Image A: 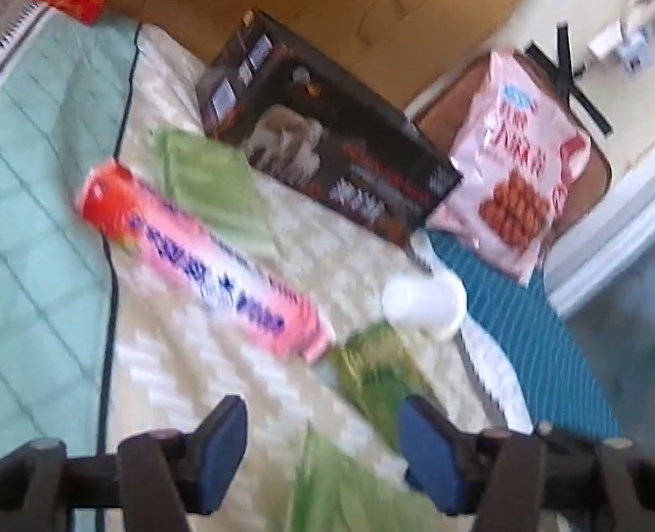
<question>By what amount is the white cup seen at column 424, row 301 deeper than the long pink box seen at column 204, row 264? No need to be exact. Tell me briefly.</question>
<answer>Around 13 centimetres deeper.</answer>
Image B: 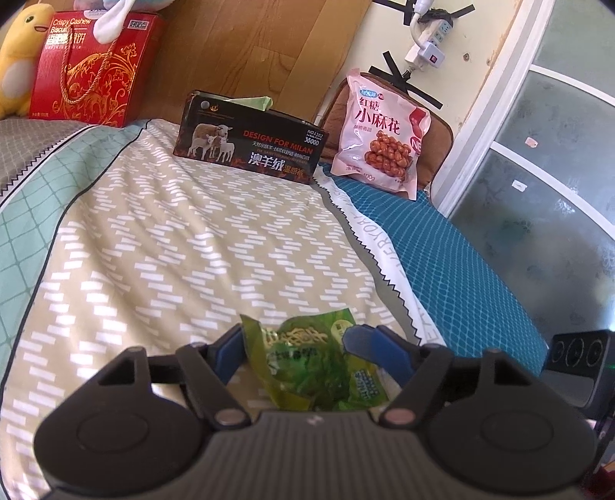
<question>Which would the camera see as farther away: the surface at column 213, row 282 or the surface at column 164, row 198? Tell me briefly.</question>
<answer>The surface at column 164, row 198, I'd say.</answer>
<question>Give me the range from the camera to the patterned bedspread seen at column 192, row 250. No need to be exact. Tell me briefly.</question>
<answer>About 19 centimetres.</answer>
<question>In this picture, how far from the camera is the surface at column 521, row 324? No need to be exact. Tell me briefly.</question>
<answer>It's roughly 35 centimetres from the lens.</answer>
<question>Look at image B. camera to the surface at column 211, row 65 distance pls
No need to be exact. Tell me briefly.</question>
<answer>It's 41 centimetres away.</answer>
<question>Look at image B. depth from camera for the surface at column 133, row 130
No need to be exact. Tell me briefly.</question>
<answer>The depth is 34 centimetres.</answer>
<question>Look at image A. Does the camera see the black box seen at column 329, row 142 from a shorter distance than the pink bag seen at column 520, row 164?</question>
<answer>Yes.</answer>
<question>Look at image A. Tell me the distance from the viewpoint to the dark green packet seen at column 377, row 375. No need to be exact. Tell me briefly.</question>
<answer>Around 27 centimetres.</answer>
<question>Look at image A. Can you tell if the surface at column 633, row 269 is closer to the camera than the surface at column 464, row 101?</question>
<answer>No.</answer>
